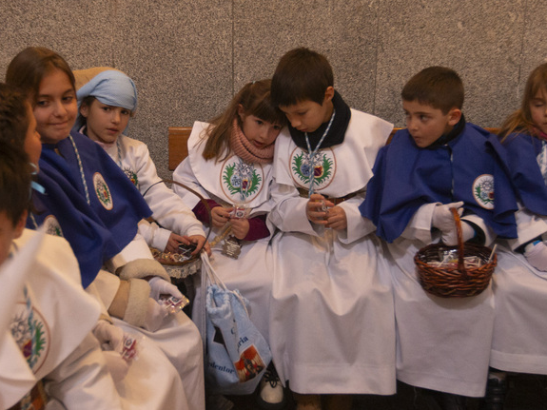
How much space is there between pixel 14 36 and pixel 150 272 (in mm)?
1721

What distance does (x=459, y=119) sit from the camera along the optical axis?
3239mm

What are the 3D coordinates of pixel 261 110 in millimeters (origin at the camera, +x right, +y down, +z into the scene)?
(-56, -413, 3318)

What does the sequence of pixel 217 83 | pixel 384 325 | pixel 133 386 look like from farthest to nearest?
1. pixel 217 83
2. pixel 384 325
3. pixel 133 386

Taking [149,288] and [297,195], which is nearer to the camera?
[149,288]

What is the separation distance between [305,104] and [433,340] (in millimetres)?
1106

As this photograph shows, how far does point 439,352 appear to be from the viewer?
312 cm

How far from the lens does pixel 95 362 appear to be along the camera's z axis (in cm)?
204

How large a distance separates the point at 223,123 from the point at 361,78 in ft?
2.67

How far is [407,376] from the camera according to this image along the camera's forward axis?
317 centimetres

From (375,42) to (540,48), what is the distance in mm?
820

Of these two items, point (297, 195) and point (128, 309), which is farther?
point (297, 195)

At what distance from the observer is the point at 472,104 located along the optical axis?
3874 millimetres

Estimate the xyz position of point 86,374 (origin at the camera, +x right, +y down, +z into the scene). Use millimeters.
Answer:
(-506, 457, 2002)

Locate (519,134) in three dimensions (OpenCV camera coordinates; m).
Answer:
(1.09, -0.31, 3.40)

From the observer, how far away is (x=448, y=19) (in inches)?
149

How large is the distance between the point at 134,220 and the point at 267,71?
1241mm

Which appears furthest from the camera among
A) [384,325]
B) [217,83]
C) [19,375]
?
[217,83]

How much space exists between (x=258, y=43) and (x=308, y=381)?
171 cm

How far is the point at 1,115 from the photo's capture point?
215cm

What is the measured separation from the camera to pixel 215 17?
377 centimetres

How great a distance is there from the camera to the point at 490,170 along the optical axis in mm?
3212

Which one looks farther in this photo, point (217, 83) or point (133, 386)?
point (217, 83)
